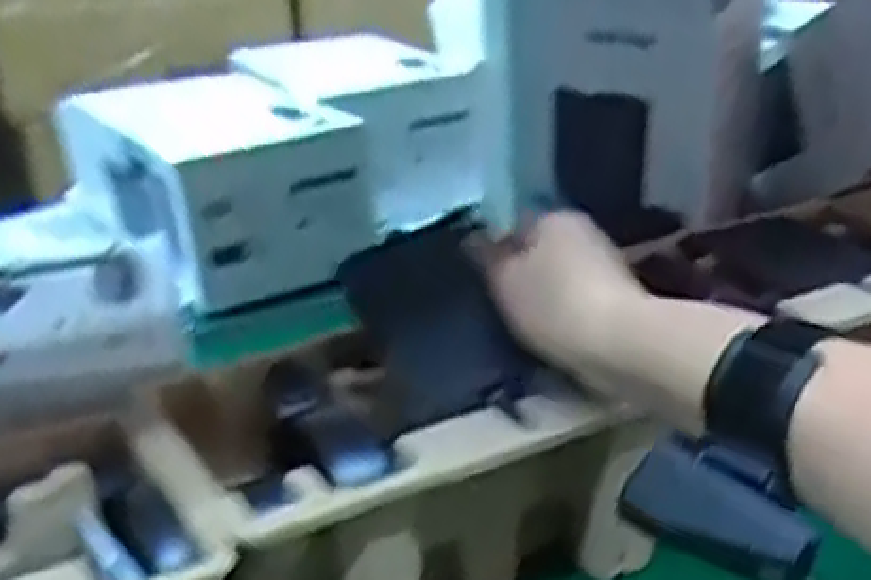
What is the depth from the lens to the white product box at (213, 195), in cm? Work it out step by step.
Edges: (65, 159), (367, 159)
True span across the view: about 24.6 cm
Span in pixels = 367 - 65 = 302 px
Focal length: about 1150 px
Distance from the camera = focal length * true span / span in pixels = 1150 * 24.6 / 302 = 93.7 cm
